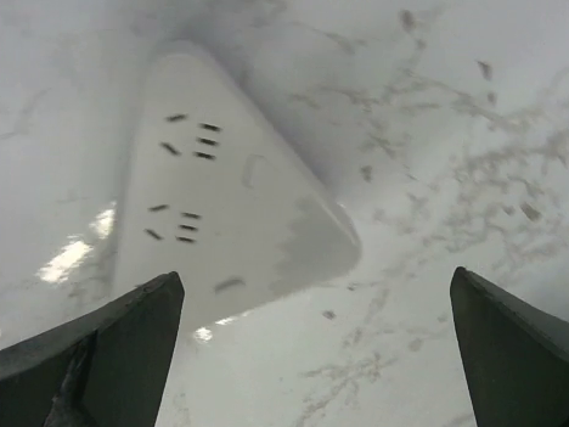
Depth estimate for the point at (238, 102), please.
About 20.1 centimetres.
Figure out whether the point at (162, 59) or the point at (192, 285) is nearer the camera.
The point at (162, 59).
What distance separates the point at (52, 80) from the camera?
About 20.9 centimetres.
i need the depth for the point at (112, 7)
About 20.3 centimetres.
